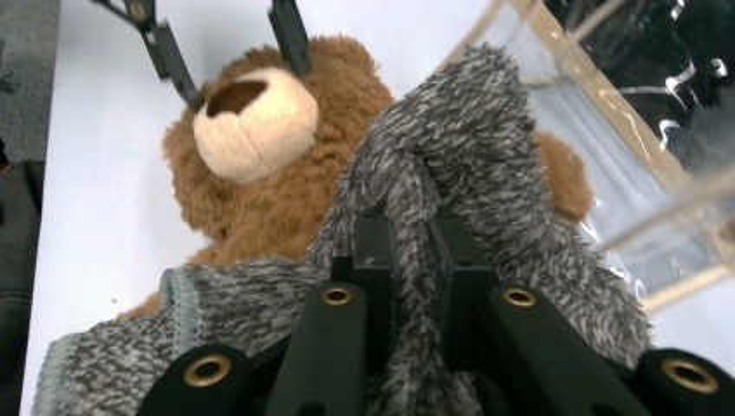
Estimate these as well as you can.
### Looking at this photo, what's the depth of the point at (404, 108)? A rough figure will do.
10cm.

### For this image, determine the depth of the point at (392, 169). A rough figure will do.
9cm.

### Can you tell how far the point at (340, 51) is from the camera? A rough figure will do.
21cm.

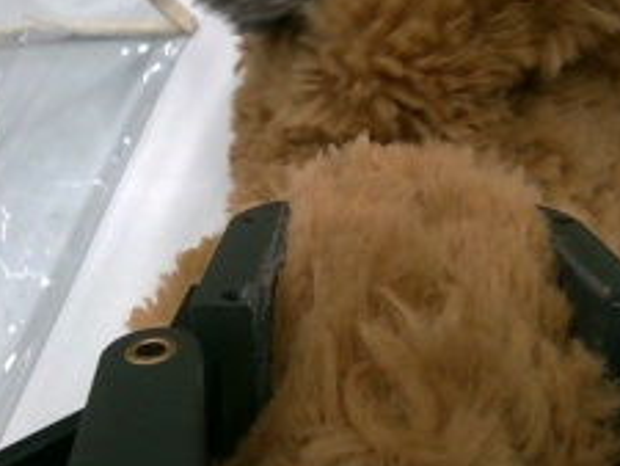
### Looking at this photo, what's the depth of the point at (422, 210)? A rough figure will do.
9cm.

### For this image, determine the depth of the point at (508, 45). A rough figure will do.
14cm.

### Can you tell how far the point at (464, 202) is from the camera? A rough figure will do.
9cm.

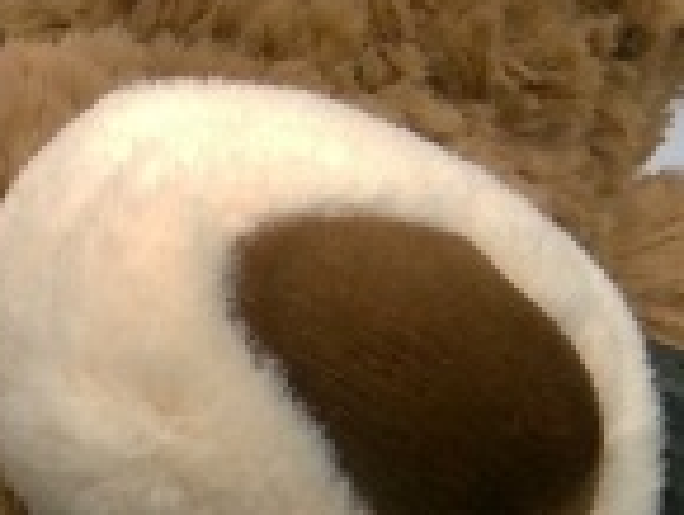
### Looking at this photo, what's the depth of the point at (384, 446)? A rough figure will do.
8cm.

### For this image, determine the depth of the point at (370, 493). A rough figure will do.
8cm.

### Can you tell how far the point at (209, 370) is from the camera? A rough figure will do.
8cm.

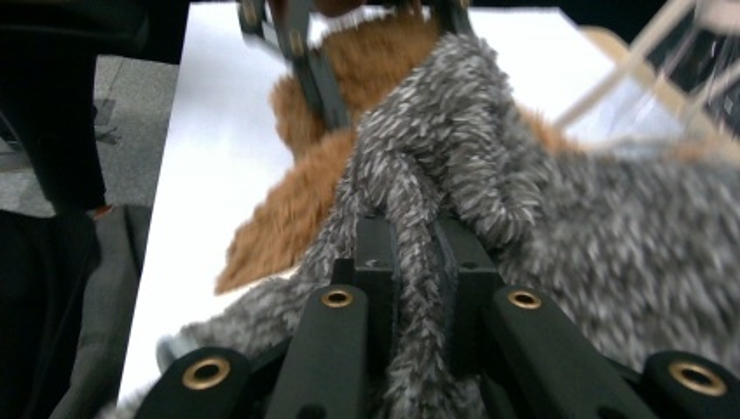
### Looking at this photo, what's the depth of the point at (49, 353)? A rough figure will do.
25cm.

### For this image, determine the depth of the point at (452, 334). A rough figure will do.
7cm.

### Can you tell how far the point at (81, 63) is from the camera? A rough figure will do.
35cm.

